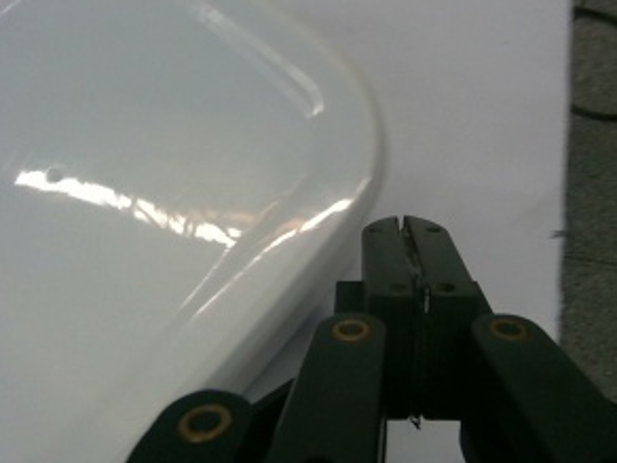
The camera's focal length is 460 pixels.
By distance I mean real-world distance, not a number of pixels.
The estimated distance from the spot at [174, 75] to the spot at [451, 149] is 11.3 cm.
The spot at [421, 163] and the spot at [377, 119] sit about 2.7 cm from each other.
The spot at [113, 26] sits 19.5 cm from the camera.
The 3D distance between the spot at [548, 237] and the spot at [113, 26] comes to 19.2 cm.
Along the camera's viewing axis, the spot at [174, 75] is 18.7 cm out.
